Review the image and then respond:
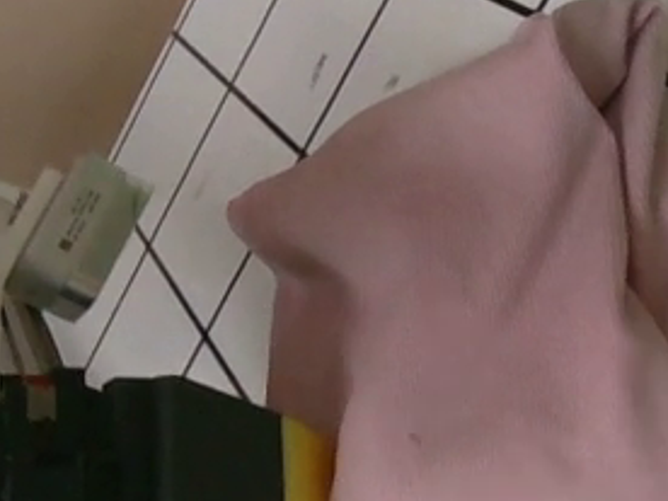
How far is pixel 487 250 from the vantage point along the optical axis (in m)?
0.28

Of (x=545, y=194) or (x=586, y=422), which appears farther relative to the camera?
(x=545, y=194)

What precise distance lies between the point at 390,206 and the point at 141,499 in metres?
0.11

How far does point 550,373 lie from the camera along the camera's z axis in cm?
25.0

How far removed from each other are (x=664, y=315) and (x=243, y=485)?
12.3 centimetres

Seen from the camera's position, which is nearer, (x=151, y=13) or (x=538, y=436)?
(x=538, y=436)

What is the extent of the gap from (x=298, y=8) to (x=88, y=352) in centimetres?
23.4

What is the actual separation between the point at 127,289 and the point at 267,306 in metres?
0.15

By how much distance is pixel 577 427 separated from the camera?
0.783 feet

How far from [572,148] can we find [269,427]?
11.6 cm

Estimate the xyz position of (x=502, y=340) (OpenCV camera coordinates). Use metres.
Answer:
(0.047, 0.025, 0.264)

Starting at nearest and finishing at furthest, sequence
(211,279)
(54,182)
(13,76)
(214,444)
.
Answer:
(214,444) → (54,182) → (211,279) → (13,76)

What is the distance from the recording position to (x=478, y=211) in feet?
0.93

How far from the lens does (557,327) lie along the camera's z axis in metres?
0.25

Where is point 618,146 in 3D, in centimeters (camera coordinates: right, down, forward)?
(8.1, -3.0, 26.7)

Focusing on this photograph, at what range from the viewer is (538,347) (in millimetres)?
255

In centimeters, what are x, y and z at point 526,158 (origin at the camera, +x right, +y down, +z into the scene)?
(5.6, -2.7, 27.7)

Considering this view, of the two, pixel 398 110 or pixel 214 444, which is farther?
pixel 398 110

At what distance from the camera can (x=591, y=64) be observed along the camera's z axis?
284 mm

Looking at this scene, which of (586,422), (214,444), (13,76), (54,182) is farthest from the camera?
(13,76)

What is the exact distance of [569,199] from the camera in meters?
0.27

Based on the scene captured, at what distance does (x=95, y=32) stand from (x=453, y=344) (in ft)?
1.50

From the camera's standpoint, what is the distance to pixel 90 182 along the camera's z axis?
11.69 inches
